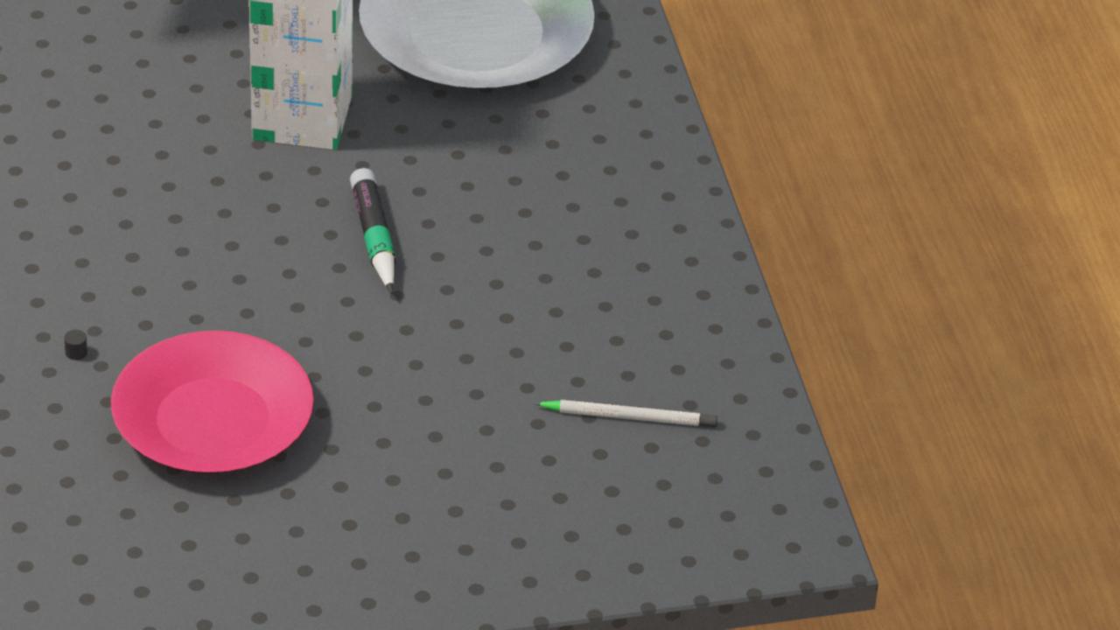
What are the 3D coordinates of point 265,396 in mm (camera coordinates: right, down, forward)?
(-210, 58, 2662)

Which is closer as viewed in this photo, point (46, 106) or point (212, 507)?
point (212, 507)

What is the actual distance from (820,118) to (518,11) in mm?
989

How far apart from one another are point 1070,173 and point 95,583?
1631mm

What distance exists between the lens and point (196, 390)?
8.745 feet

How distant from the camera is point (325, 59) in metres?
2.809

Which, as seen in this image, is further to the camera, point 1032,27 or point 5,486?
point 1032,27

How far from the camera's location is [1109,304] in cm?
374.3

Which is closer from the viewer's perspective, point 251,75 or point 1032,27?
point 251,75

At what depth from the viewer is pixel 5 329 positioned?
8.890ft

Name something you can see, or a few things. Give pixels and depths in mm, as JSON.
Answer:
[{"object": "plate", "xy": [212, 401], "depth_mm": 2658}, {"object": "marker", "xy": [374, 225], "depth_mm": 2780}]

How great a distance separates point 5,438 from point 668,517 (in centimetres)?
46.9

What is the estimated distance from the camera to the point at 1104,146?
392.1 cm

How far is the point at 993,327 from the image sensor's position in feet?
12.173

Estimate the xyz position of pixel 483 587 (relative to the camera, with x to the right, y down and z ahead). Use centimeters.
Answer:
(-5.2, 18.6, 254.3)

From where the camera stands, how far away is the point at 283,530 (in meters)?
2.575

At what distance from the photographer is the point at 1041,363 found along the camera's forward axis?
144.70 inches

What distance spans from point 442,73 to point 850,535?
0.560 meters
